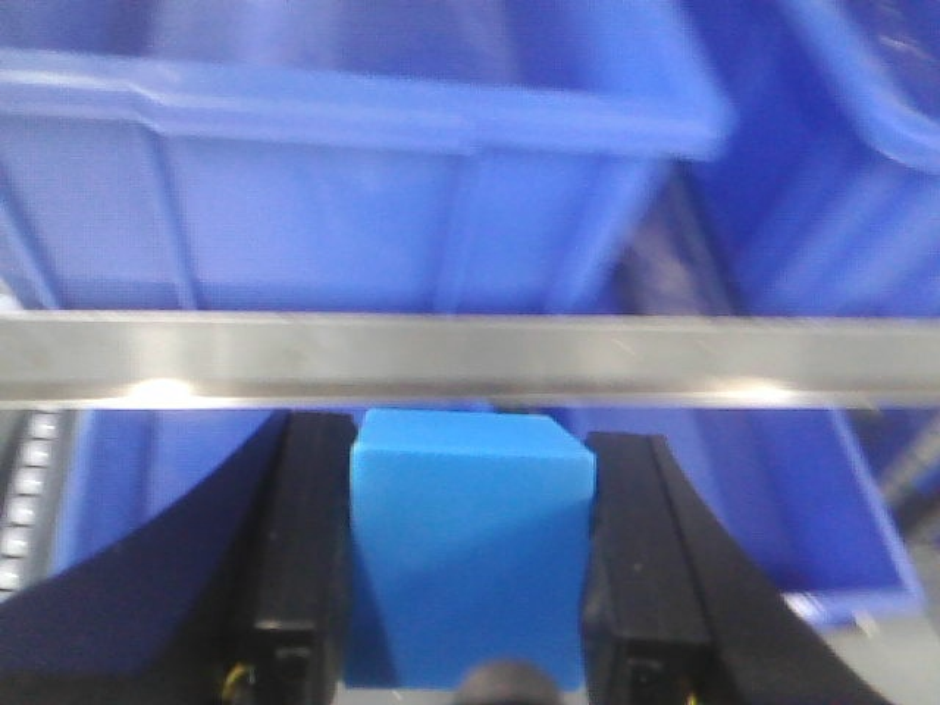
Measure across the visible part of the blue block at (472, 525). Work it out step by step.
Physical span ≈ 3.8 cm
Edge pixels: (470, 665), (474, 413)
Apparent span = √((474 - 470)² + (665 - 413)²) = 252 px
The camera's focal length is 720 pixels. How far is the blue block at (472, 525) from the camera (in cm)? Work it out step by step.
Distance from the camera = focal length × physical span / apparent span = 720 × 3.8 / 252 = 10.9 cm
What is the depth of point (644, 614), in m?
0.08
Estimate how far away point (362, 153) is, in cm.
31.9
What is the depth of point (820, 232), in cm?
41.6
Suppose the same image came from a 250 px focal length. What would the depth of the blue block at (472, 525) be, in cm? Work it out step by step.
Distance from the camera = focal length × physical span / apparent span = 250 × 3.8 / 252 = 3.8 cm
